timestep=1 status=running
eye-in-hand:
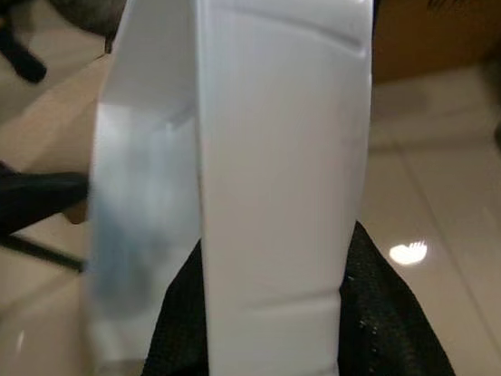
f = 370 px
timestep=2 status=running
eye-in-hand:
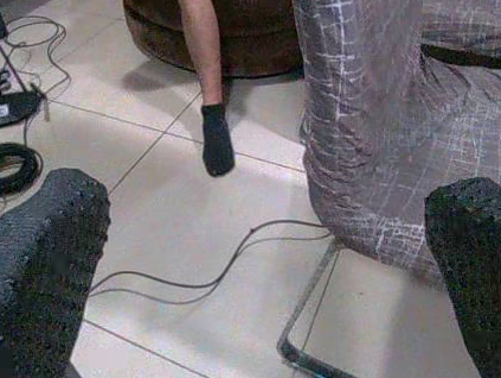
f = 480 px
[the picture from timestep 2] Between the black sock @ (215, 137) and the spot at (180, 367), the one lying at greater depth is the black sock @ (215, 137).
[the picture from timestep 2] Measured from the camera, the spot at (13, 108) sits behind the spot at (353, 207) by 803 mm.
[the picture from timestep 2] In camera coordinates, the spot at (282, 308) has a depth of 961 mm.
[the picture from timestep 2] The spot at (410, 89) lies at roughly 725 mm from the camera.
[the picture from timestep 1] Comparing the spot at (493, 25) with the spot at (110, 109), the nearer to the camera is the spot at (110, 109).
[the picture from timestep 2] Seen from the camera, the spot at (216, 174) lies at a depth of 1217 mm.
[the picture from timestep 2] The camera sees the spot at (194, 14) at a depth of 1163 mm.
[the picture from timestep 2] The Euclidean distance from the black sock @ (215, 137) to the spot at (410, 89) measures 603 mm.
